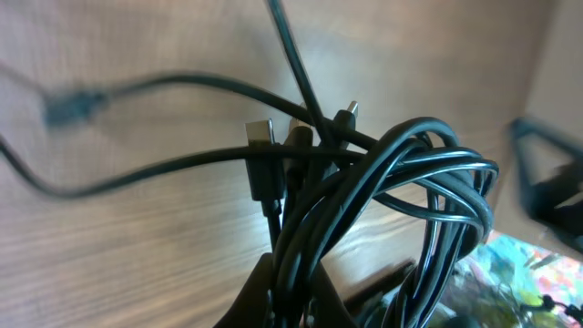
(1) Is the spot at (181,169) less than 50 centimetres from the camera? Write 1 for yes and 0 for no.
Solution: 1
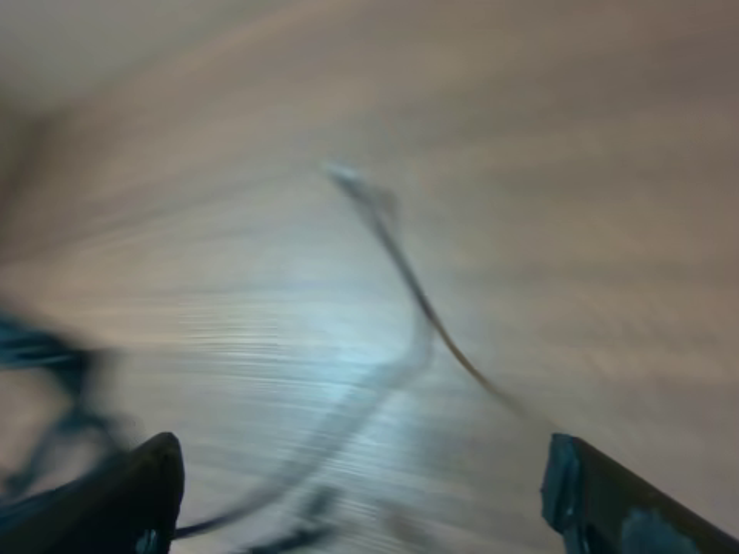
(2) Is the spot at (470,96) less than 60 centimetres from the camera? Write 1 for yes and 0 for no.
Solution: 1
